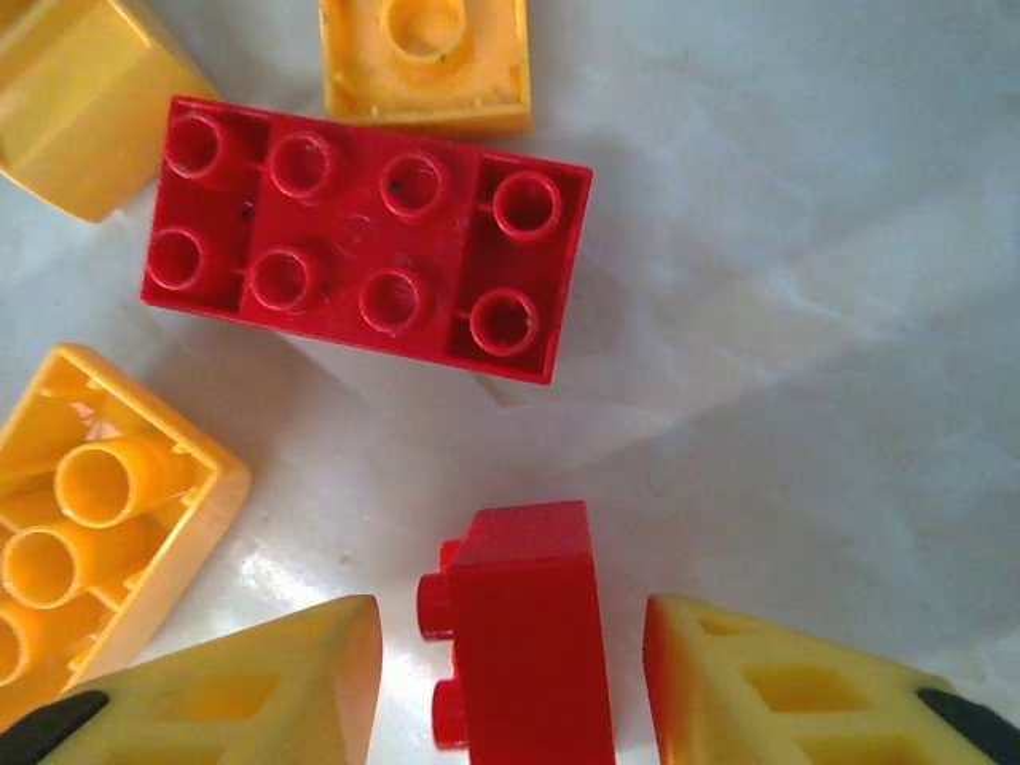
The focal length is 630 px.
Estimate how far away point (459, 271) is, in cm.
8.9
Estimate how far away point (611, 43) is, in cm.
10.5
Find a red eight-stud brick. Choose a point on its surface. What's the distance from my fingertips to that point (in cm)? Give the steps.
Where the fingertips would meet: at (514, 626), depth ≈ 9.3 cm
Red eight-stud brick: at (368, 239), depth ≈ 9.0 cm
Ahead = object depth - fingertip depth = 9.0 - 9.3 = -0.3 cm
Right of the fingertips ≈ -2.1 cm
Down from the fingertips ≈ -5.7 cm
Straight-line distance = sqrt(ahead^2 + right^2 + down^2) = sqrt((-0.3)^2 + (-2.1)^2 + (-5.7)^2) = 6.1 cm
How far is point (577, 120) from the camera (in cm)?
10.6
